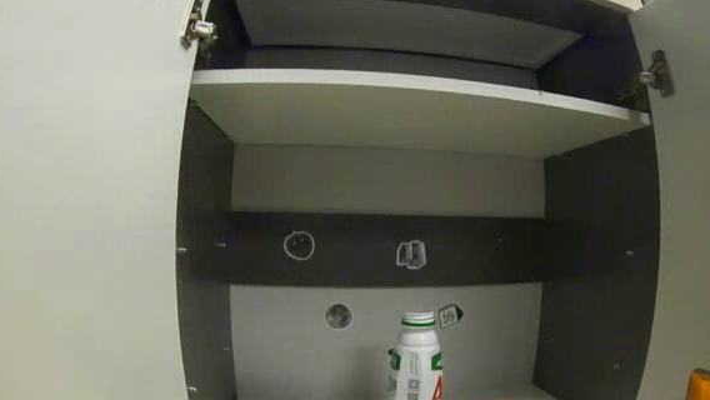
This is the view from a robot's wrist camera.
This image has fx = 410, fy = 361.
For this photo, is the spot at pixel column 403, row 203 or the spot at pixel column 391, row 398 closer to the camera?
the spot at pixel column 391, row 398

closer to camera: the spot at pixel column 474, row 13 or the spot at pixel column 559, row 345?
the spot at pixel column 474, row 13

In this picture, how far from the camera is the spot at pixel column 151, row 325? Roughly is fine.
24 centimetres

Find the distance between the spot at pixel column 445, row 308 and the camera. Roughly is fine.
57 centimetres

The spot at pixel column 113, row 43 — depth? Roughly is fine.
18 centimetres

